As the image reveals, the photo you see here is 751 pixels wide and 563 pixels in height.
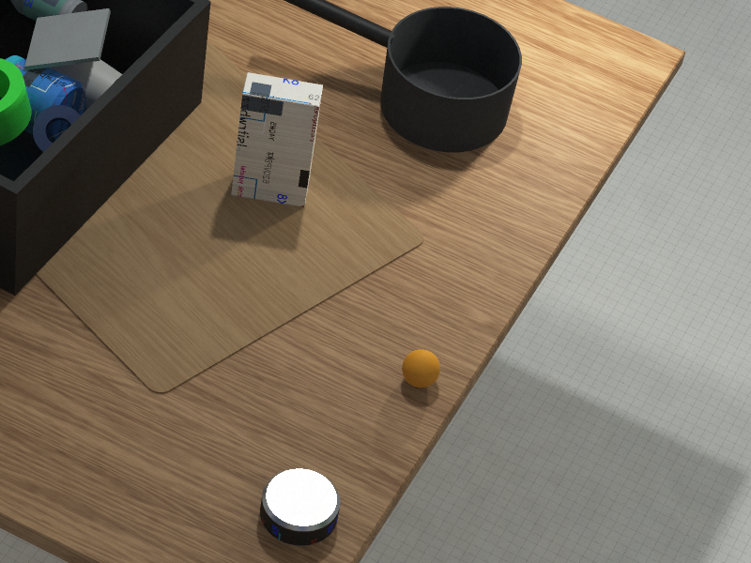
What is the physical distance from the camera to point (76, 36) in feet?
9.60

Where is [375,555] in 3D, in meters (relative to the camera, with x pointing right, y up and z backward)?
(0.001, -0.405, -3.603)

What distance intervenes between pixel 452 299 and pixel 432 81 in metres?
0.37

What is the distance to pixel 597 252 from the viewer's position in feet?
13.36

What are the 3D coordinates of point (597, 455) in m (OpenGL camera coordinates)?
(0.345, -0.270, -3.781)

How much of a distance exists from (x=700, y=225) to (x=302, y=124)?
4.710 ft

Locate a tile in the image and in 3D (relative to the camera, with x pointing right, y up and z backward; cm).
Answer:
(68, 38), at (-36.9, 29.1, -292.6)

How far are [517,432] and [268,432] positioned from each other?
1.12 metres

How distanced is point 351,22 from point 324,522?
28.79 inches

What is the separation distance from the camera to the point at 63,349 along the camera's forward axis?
9.100 ft

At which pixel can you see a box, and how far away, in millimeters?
[276, 139], 2885 millimeters

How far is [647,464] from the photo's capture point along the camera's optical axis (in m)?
3.78

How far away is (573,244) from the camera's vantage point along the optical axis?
407.8 centimetres

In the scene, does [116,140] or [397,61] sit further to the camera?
[397,61]

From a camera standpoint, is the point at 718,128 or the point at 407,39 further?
the point at 718,128

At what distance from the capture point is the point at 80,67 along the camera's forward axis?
2967 millimetres

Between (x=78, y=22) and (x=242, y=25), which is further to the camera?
(x=242, y=25)

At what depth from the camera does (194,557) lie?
8.542 ft

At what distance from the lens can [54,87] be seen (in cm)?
289.2
